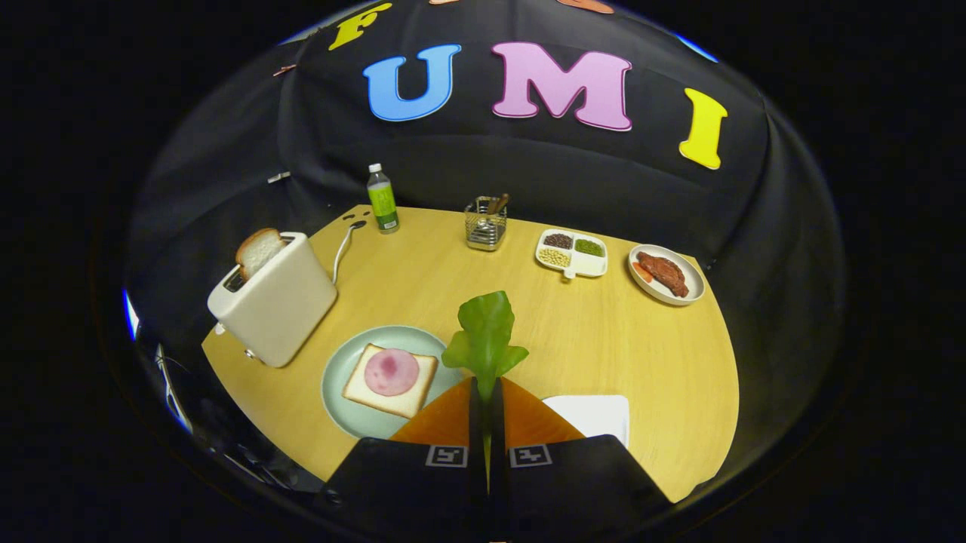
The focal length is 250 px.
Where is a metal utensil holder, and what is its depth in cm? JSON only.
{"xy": [484, 223], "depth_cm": 52.7}
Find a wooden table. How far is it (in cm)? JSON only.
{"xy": [641, 354], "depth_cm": 33.0}
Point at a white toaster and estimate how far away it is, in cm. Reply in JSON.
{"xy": [279, 305], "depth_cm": 27.3}
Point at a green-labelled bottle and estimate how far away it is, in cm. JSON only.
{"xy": [383, 199], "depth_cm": 56.2}
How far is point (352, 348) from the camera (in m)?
0.315
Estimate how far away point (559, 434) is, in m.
0.081
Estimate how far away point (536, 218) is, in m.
0.713
